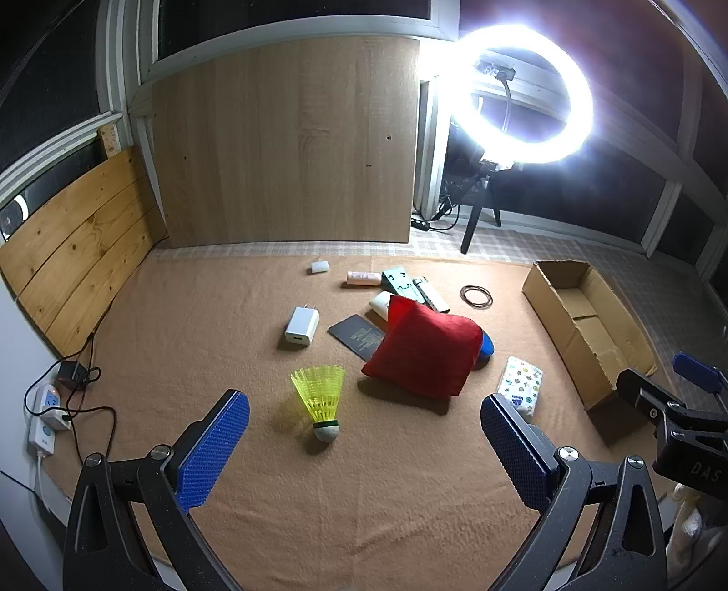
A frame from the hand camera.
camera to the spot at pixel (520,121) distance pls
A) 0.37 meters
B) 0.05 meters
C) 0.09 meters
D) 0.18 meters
A)
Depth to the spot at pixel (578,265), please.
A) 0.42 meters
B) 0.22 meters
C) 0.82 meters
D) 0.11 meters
A)
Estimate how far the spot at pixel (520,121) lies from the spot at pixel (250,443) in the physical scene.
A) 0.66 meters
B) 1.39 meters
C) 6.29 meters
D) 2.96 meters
A)
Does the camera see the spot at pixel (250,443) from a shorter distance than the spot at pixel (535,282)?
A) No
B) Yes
B)
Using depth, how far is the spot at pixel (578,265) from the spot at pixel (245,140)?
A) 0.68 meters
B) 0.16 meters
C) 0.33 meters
A)
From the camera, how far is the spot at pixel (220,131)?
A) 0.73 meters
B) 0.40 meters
B)
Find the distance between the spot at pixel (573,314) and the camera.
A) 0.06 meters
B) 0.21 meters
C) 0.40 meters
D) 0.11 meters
C)
